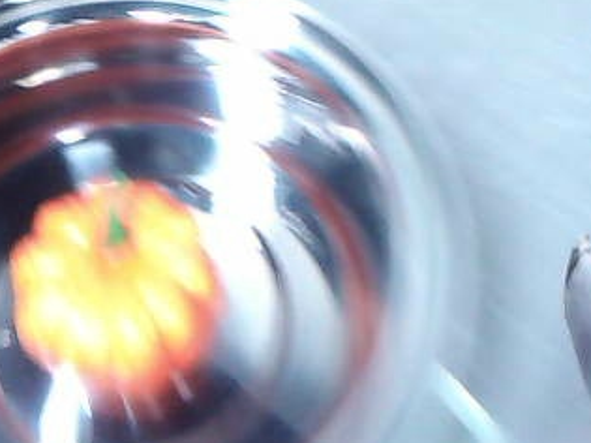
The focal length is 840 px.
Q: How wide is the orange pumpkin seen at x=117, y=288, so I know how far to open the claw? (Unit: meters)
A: roughly 0.080 meters
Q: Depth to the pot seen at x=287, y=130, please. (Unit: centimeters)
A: About 35.6 centimeters from the camera.
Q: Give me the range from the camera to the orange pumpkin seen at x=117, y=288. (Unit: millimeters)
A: It's 306 millimeters away.
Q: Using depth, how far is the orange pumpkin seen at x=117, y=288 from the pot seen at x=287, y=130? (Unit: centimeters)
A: Looks like 9.7 centimeters.
